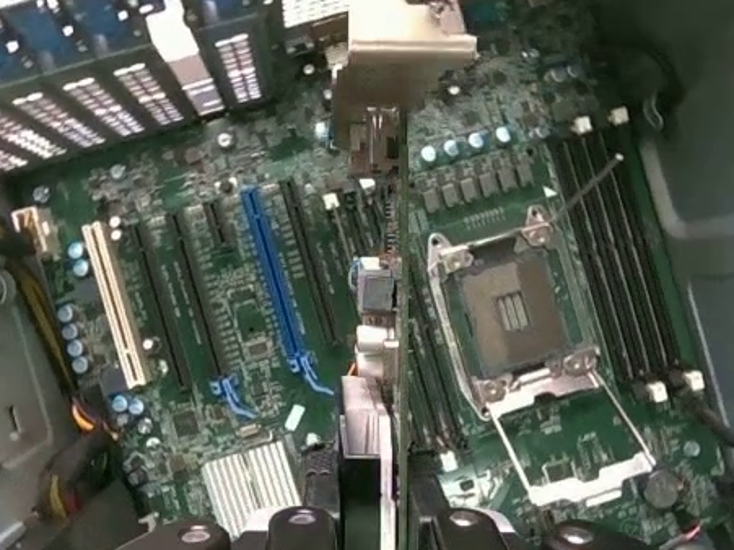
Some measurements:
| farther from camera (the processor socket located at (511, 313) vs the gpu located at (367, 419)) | the processor socket |
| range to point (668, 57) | 31.2 cm |
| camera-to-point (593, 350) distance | 34.6 cm |
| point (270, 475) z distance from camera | 32.6 cm |
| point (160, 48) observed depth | 23.5 cm |
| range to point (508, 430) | 34.3 cm |
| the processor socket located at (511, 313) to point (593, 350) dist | 4.7 cm |
